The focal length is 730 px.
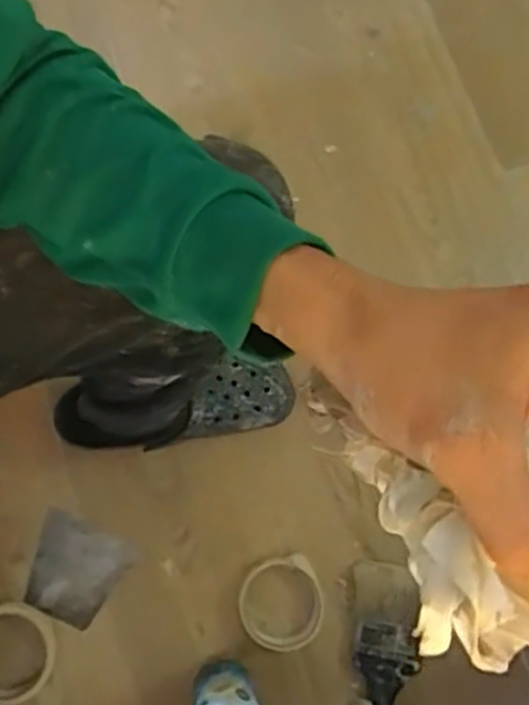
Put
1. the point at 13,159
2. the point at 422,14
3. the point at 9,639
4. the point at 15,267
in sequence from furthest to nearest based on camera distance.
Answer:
the point at 422,14 → the point at 9,639 → the point at 15,267 → the point at 13,159

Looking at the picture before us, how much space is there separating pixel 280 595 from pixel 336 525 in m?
0.10

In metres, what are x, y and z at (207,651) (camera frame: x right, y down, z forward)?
(-0.064, 0.315, 0.808)

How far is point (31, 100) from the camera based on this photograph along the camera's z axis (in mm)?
327

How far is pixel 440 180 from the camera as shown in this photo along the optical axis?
2.969ft

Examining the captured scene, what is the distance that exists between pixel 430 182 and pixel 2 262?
642mm

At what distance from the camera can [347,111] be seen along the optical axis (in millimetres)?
893

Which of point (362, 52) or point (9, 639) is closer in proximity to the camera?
point (9, 639)

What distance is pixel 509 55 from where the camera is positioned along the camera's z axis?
0.93 metres

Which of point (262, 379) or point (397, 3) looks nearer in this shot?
point (262, 379)

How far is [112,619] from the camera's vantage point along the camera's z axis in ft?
2.64

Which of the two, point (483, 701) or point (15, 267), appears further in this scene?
point (483, 701)

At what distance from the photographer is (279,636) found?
2.660 ft

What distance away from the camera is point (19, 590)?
2.596 ft

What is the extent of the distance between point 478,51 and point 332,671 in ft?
2.52

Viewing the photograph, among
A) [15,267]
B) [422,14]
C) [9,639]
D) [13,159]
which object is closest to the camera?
[13,159]

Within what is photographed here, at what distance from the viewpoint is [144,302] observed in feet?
1.14

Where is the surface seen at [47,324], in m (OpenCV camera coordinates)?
(-0.124, -0.016, 0.406)

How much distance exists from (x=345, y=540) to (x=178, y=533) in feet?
0.60

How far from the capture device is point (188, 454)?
0.82m

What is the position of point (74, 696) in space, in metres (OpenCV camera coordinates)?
(-0.204, 0.360, 0.794)

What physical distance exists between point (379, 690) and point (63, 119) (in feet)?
2.27

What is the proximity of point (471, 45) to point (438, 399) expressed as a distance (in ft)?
2.81
